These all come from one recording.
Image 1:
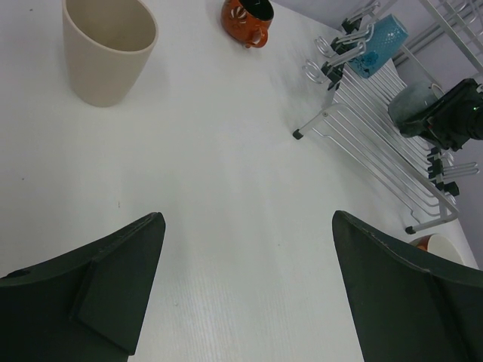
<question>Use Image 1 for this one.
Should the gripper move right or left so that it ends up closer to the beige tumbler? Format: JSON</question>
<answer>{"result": "left"}</answer>
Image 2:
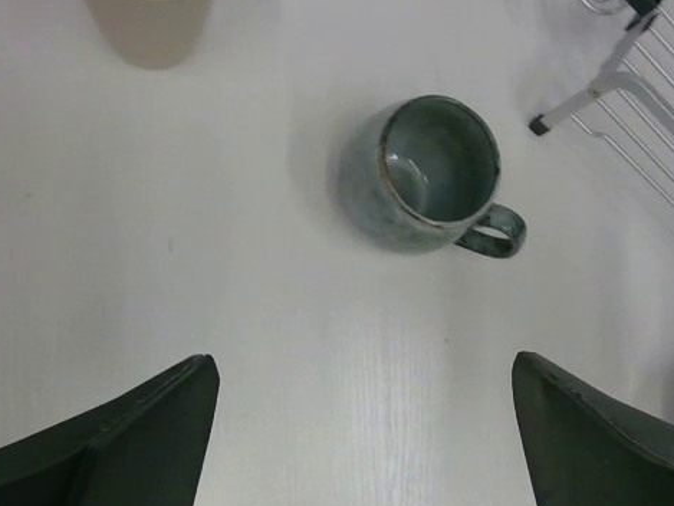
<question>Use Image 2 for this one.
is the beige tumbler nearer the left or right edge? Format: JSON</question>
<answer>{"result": "left"}</answer>
